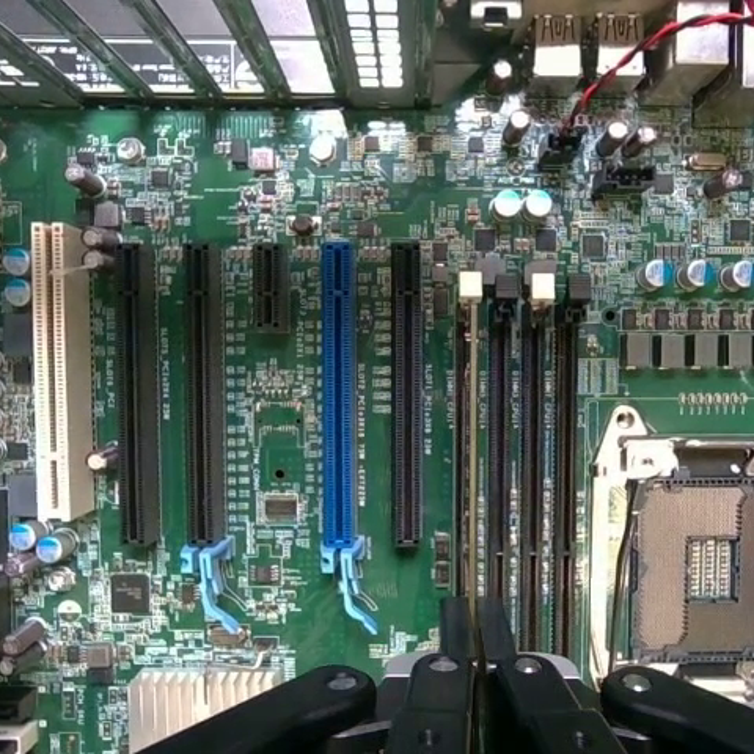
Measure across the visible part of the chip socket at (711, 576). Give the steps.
Real size ≈ 5.8 cm
Endpoints: (711, 479), (711, 662)
Size in the image = 662 - 479 = 183 px
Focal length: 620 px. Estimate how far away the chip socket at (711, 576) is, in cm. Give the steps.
Distance from the camera = focal length * real size / size in the image = 620 * 5.8 / 183 = 19.7 cm
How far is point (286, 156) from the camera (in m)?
0.189
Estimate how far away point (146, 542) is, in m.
0.186
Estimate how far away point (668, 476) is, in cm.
19.2
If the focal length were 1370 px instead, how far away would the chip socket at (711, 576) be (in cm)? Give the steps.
Distance from the camera = focal length * real size / size in the image = 1370 * 5.8 / 183 = 43.4 cm
